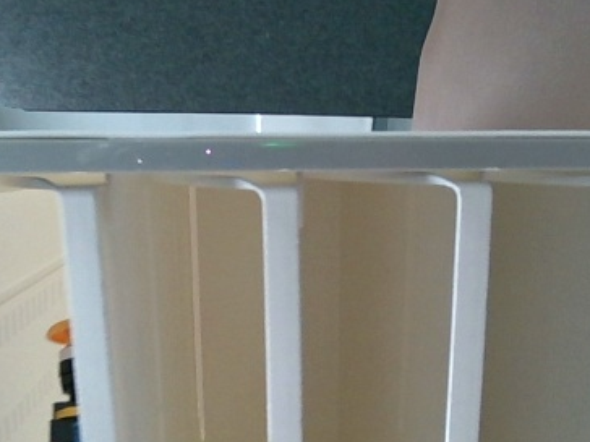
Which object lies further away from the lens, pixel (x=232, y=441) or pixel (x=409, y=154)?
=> pixel (x=232, y=441)
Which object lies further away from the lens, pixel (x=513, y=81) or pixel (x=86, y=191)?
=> pixel (x=513, y=81)
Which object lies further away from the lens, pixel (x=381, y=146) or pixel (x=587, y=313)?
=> pixel (x=587, y=313)
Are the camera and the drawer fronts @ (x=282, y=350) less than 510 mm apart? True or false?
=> True
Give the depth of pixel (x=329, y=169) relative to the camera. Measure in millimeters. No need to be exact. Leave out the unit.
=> 204
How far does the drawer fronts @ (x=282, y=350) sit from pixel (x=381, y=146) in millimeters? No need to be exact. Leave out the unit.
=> 77
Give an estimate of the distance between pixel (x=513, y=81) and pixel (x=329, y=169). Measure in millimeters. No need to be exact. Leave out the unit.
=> 255
